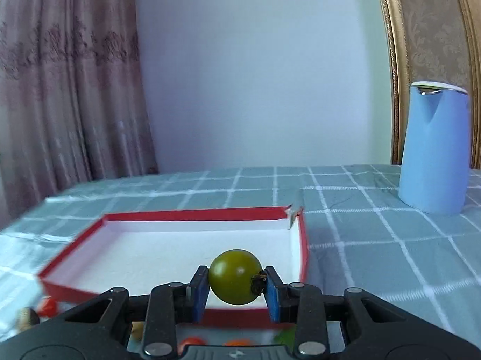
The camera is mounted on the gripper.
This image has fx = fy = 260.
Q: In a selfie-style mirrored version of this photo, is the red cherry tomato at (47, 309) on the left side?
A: no
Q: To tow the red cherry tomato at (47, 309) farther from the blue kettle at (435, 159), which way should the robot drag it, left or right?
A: left
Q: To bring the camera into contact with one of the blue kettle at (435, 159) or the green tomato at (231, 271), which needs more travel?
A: the blue kettle
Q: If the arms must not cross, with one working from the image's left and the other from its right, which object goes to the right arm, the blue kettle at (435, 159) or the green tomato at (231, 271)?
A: the blue kettle
